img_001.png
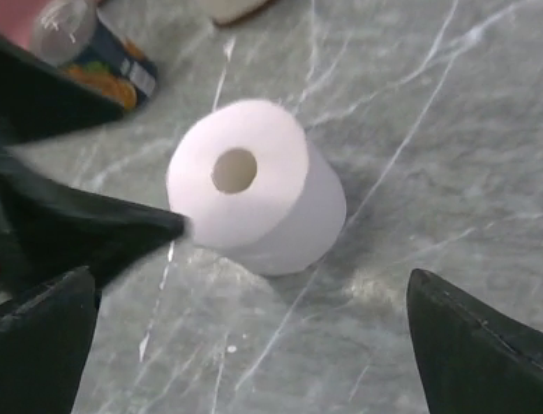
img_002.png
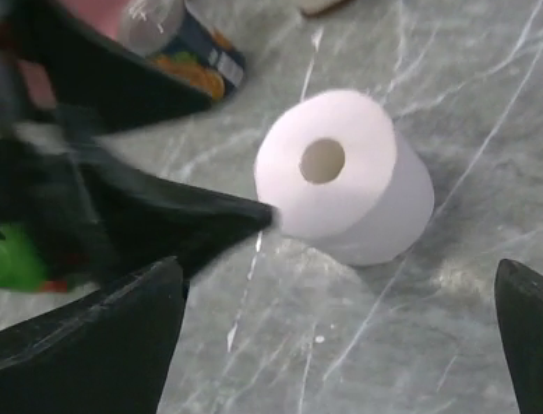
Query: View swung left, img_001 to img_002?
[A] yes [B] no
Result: A
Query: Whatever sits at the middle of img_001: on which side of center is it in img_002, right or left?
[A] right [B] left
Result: A
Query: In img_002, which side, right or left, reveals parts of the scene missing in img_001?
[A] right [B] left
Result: B
